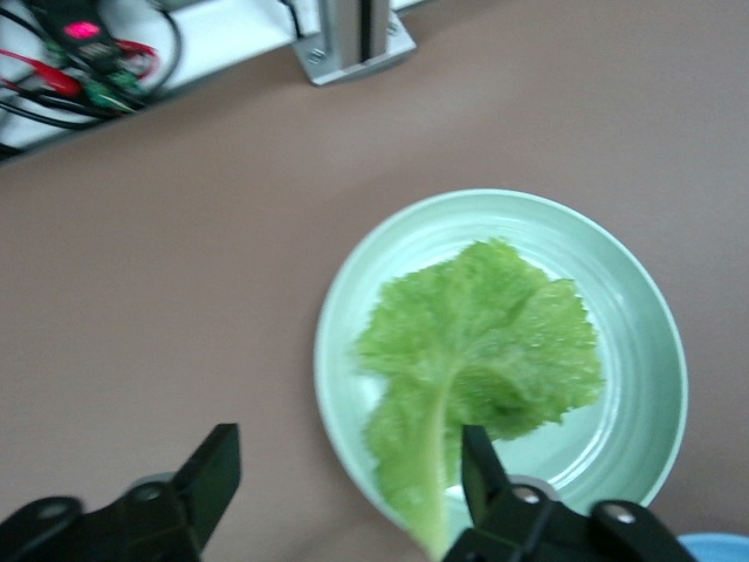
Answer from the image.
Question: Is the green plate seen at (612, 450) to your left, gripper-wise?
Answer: No.

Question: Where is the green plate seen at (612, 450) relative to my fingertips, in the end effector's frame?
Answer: Right by 13.9 cm, down by 3.5 cm, forward by 8.0 cm.

